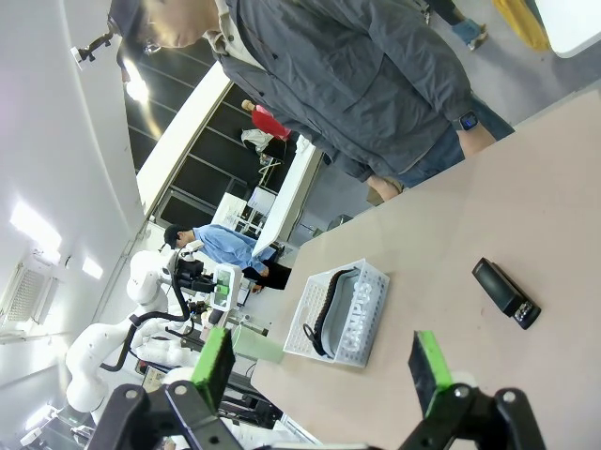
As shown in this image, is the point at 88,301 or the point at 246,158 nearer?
the point at 88,301

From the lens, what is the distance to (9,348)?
2509 millimetres

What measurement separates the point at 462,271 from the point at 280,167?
6478 mm

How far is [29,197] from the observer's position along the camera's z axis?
2265mm

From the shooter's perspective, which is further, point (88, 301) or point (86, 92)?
point (88, 301)

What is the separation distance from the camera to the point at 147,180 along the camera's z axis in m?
6.156

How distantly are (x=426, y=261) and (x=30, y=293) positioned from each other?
3.642 meters

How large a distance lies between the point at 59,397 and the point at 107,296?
219.9 centimetres

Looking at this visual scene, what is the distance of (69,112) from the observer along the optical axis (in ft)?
7.780

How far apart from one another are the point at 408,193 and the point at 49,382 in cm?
542.5

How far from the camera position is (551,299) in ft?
1.061

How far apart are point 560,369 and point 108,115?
3.967 meters

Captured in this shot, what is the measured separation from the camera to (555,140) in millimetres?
382

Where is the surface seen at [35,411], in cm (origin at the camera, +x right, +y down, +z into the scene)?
(-370.2, 251.6, 339.9)

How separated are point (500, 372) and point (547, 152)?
12.50 inches

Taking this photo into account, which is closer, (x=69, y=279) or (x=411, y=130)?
(x=411, y=130)

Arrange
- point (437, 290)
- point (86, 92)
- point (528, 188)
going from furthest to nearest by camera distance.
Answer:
1. point (86, 92)
2. point (437, 290)
3. point (528, 188)

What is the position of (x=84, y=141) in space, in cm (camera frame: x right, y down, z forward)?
(-209.3, -94.2, 290.2)

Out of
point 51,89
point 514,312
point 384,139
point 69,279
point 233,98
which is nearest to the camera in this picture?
point 514,312

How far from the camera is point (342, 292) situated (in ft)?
2.440

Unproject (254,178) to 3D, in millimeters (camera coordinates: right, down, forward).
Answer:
(-797, -1145, 6821)

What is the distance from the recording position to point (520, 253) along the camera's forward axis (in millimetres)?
404

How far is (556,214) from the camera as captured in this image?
355mm
